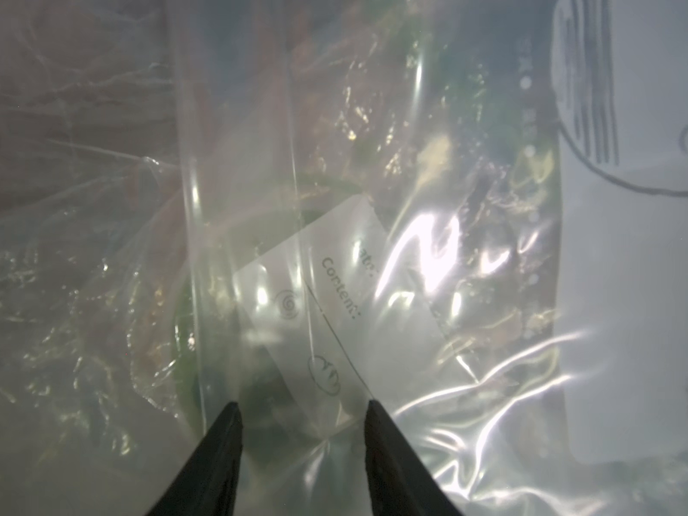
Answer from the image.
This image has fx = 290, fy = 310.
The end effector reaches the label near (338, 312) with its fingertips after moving 1.2 cm right, 2.4 cm up and 2.0 cm forward.
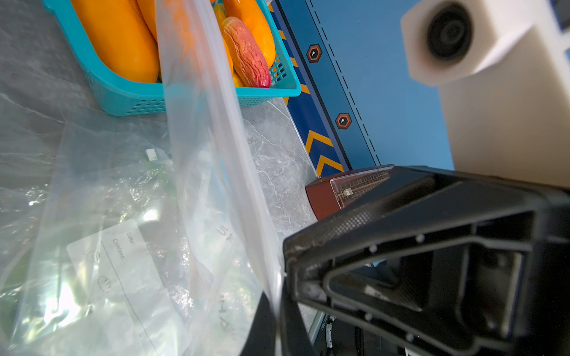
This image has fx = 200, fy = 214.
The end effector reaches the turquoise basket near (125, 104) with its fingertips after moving 16.0 cm left, 5.5 cm up and 15.5 cm forward.
